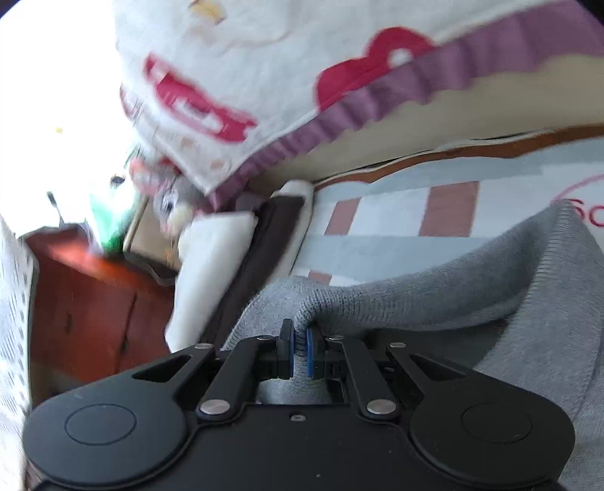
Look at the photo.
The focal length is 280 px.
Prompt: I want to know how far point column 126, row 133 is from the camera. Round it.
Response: 74 centimeters

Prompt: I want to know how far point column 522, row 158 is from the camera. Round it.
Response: 19 centimeters

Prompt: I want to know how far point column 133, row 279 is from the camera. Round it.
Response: 73 centimeters

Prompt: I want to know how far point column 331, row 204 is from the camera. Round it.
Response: 48 centimeters

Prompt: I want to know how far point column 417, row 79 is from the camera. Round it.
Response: 21 centimeters

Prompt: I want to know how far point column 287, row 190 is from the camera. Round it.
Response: 54 centimeters

